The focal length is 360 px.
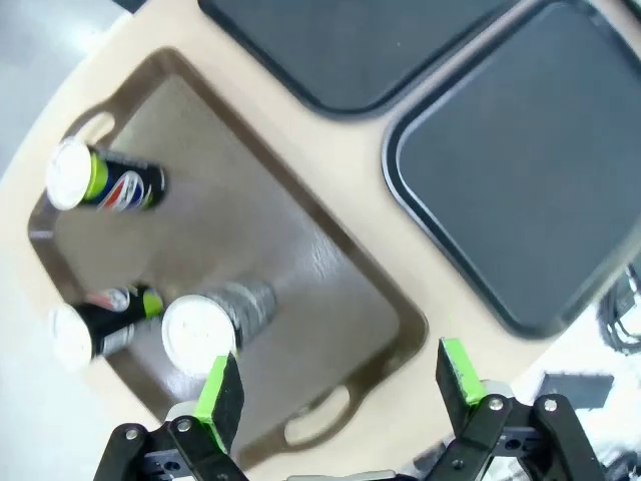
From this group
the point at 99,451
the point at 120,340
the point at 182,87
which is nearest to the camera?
the point at 120,340

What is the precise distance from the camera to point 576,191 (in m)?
0.290

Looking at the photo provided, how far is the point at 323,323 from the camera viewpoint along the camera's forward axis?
0.328 m

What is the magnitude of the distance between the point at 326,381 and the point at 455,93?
296 millimetres

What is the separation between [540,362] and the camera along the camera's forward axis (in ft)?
1.479

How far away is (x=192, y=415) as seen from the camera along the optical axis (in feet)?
0.307

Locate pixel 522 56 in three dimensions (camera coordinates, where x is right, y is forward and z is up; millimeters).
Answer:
(199, 285, 186)

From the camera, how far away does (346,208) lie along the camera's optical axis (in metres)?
0.319

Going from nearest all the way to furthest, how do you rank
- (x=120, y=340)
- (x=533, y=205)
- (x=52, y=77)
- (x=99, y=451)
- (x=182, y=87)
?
1. (x=120, y=340)
2. (x=533, y=205)
3. (x=182, y=87)
4. (x=99, y=451)
5. (x=52, y=77)

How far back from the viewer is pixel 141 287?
32.5 cm

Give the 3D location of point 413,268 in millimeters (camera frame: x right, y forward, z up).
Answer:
(83, 317, -20)

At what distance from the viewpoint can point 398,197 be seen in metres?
0.307

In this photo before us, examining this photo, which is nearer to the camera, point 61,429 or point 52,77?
point 61,429

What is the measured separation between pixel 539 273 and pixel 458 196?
0.110 meters

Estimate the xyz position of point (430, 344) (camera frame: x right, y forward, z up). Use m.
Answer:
(0.102, 0.320, -0.092)

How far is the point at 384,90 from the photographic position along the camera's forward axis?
30.4 cm

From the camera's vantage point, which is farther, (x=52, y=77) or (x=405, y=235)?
(x=52, y=77)

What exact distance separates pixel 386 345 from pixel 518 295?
0.443 ft

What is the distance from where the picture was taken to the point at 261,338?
1.101 ft

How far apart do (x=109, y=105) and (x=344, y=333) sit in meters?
0.332

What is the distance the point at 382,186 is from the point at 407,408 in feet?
0.706

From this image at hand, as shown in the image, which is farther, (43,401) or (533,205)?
(43,401)

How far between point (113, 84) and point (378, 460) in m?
0.506
